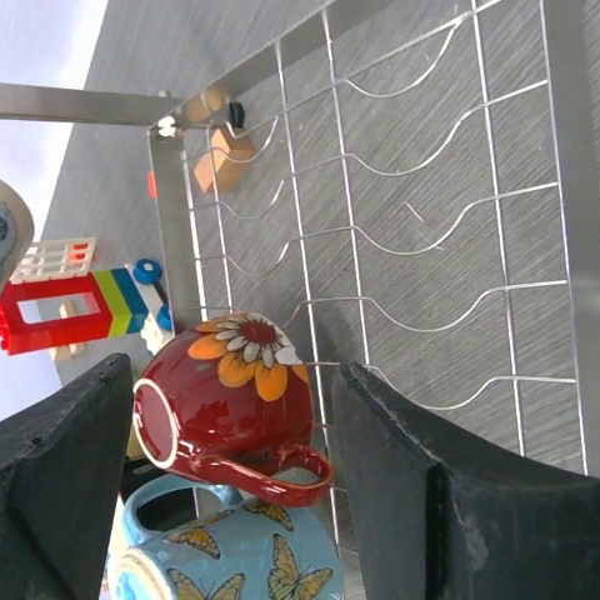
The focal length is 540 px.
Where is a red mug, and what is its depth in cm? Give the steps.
Pixel: (224, 413)
Edge pixels: (140, 443), (311, 399)
Span in pixels = √((311 - 140)² + (443 - 399)²) = 177 px
True span ≈ 10.9 cm
Depth = focal length × true span / span in pixels = 540 × 10.9 / 177 = 33.3 cm
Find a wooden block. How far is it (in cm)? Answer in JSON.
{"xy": [231, 146], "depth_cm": 40.8}
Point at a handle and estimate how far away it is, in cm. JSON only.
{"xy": [216, 469], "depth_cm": 30.5}
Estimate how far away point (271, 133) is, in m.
0.400
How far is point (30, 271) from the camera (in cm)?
50.3
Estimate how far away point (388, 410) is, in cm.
10.4
